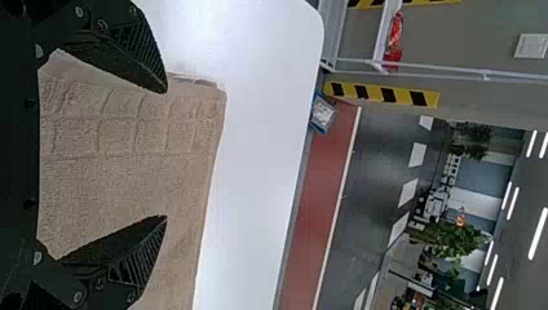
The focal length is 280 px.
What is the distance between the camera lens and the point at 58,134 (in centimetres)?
18.8

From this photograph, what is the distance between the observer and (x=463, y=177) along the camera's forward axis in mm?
11040

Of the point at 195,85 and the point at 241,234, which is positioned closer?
the point at 195,85

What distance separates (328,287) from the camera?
354.7 cm

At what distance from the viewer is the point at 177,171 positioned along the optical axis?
0.28 meters

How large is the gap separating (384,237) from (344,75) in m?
4.52

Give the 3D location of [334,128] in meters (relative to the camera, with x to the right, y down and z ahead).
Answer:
(0.570, -0.242, 2.668)

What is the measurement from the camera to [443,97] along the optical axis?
169.7 centimetres

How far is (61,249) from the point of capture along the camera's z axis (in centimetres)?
20.7

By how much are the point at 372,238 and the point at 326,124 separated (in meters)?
3.50

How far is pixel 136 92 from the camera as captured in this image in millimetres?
222

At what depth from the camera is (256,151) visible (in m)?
0.39

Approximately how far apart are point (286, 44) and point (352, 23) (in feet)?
6.21

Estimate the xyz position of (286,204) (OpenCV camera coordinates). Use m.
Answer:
(0.021, 0.088, 0.483)

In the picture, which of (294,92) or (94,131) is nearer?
(94,131)

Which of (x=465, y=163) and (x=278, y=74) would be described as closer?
(x=278, y=74)

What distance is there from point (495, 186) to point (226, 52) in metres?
13.29

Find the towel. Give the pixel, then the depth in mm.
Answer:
[129, 168], 238 mm
